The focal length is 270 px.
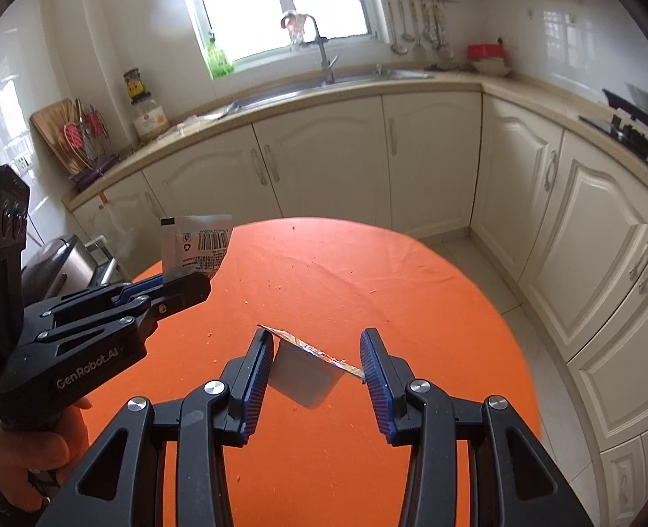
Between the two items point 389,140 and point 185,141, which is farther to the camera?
point 389,140

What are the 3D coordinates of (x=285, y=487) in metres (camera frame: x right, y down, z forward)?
(-0.026, 0.166, 0.146)

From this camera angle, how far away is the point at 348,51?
101.7 centimetres

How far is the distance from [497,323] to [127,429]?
267 mm

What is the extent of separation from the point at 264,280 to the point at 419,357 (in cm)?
19.1

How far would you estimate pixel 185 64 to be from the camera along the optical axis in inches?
35.10

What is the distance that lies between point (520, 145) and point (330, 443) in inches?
38.90

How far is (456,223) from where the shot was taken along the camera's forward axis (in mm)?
1156

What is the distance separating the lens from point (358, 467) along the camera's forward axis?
0.497 feet

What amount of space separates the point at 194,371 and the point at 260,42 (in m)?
1.469

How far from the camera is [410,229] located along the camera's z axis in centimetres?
112.9

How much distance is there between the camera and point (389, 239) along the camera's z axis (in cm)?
31.7

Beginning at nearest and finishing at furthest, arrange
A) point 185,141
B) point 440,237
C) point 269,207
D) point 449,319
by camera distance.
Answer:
point 449,319
point 185,141
point 269,207
point 440,237

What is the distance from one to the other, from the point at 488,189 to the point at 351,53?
91.3 cm

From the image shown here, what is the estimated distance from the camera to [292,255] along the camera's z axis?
33.0cm

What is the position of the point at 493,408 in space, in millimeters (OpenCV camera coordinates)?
(53, 44, 62)

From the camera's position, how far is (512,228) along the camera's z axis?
2.822 feet

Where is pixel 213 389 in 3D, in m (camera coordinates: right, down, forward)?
(-0.033, 0.039, 0.071)

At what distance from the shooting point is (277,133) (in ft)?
2.526

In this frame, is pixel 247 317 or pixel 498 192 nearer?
pixel 247 317

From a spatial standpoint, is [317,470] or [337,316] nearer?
[317,470]

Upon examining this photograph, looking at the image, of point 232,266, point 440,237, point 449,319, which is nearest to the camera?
point 449,319

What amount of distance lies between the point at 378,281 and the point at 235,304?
0.521ft
